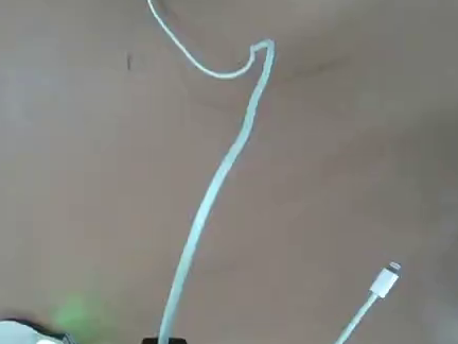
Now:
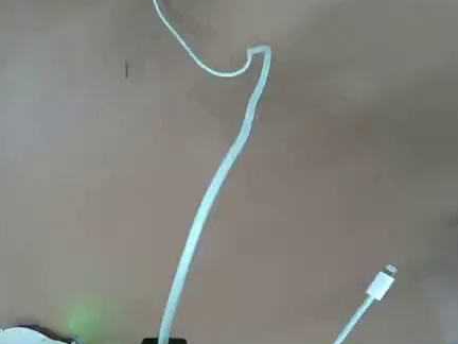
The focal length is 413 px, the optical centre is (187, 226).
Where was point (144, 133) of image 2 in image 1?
[145, 128]
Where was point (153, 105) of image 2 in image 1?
[155, 100]
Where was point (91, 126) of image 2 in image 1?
[90, 119]
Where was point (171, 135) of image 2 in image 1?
[172, 131]
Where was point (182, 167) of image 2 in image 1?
[183, 165]
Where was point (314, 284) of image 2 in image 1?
[313, 289]
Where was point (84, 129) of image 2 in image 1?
[82, 121]
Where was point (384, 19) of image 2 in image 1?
[400, 21]
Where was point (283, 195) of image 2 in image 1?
[286, 199]
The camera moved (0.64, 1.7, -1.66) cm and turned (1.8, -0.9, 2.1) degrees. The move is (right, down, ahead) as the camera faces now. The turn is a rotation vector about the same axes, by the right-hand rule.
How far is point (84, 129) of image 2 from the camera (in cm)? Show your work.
Match in image 1: (82, 121)
Lens distortion: small
With the camera's turn undone = (82, 121) rotated by (-1.8, 0.9, -2.1) degrees = (86, 139)
Parallax in y = 139 - 129 = 10 px
Pixels from centre = 139 - 226 = -87 px
Depth = (focal length · move down - pixels from centre · move ahead) / parallax = (413 · 1.7 - (-87) · (-1.66)) / 10 = (702.1 - 144.42) / 10 = 557.68 / 10 = 55.8 cm
